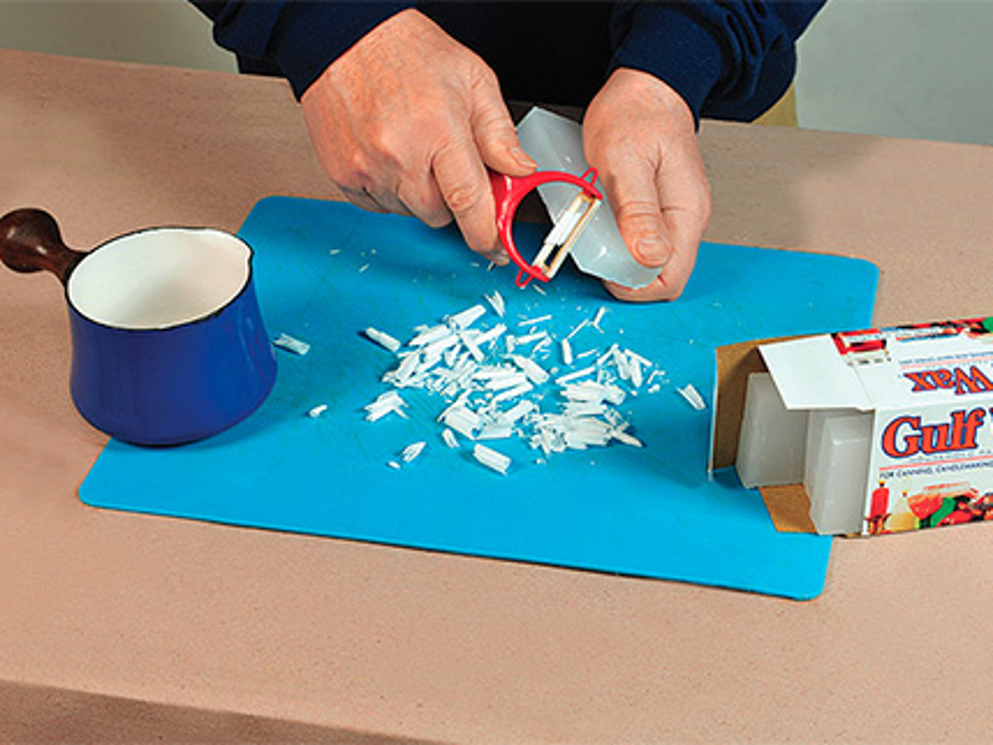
Give the 3D distance separating the blue plastic mat at pixel (447,482) and the white wax block at pixel (556,197). In millimetres, please. Roughly is fine. Return JSON. Answer: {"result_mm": 185}
how far is the vegetable peeler at pixel (561,225) from the gulf wax box at pixel (920,422) in real life
In millimetres, please. Roughly is fine. Return JSON. Answer: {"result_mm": 232}
Estimate the camera's range to the gulf wax box at pixel (920,422). In millimetres, please. Roughly is fine. Return JSON. Answer: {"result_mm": 850}
What distance is the vegetable peeler from the camera at? In millimetres, please. Roughly is fine. Return JSON. Answer: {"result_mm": 995}
